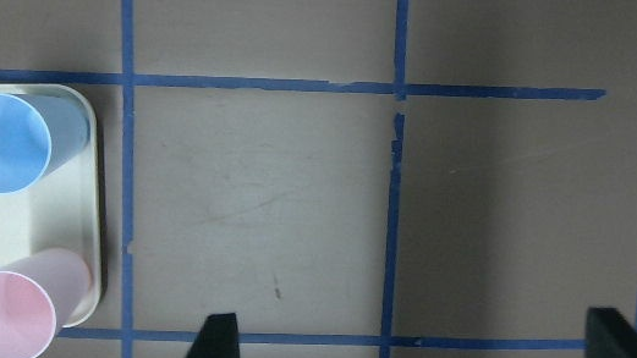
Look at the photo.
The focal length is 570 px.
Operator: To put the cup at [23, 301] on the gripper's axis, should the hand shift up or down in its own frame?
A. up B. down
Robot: B.
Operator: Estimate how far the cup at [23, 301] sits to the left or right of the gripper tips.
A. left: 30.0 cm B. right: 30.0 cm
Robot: A.
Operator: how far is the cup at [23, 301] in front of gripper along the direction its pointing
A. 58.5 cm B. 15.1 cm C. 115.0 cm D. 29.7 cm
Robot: D.
